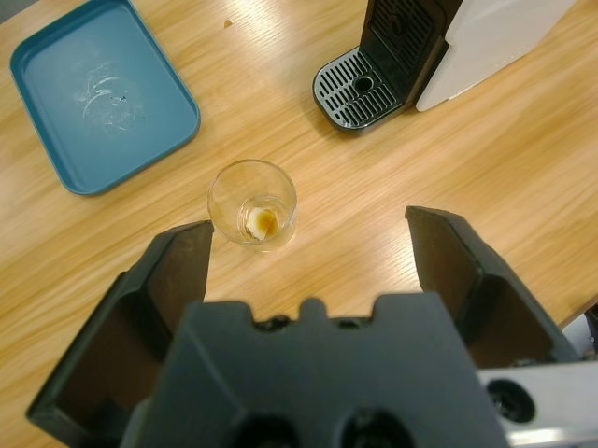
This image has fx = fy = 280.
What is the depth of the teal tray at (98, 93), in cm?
32.3
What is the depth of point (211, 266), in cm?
29.5
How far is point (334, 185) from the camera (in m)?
0.305
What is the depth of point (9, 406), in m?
0.275
